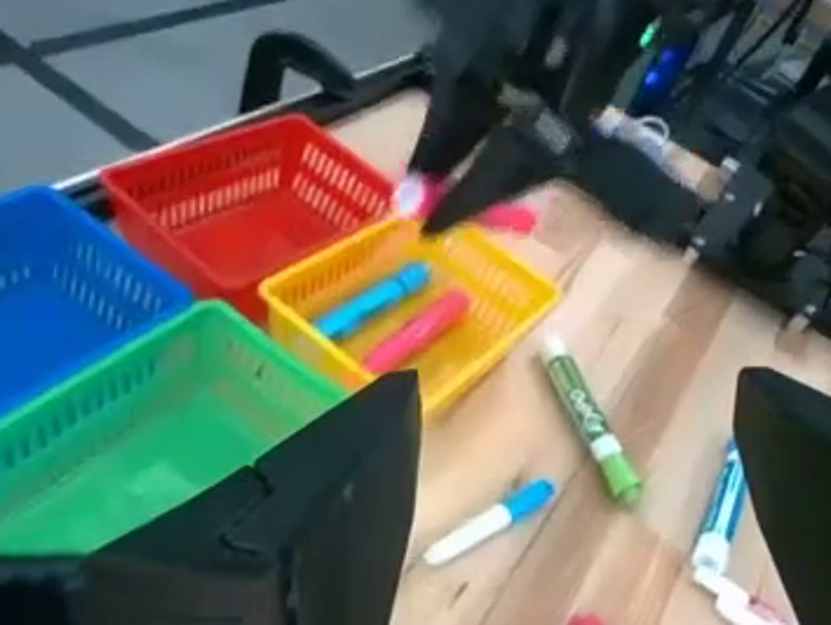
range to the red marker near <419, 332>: 47 cm
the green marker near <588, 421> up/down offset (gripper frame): Down 19 cm
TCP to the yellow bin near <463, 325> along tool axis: 37 cm
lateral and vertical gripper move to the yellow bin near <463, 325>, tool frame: Left 5 cm, down 15 cm
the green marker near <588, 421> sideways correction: Right 3 cm
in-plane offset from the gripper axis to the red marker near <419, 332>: Left 7 cm, down 14 cm
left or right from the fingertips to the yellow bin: Left
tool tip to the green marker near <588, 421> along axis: 31 cm
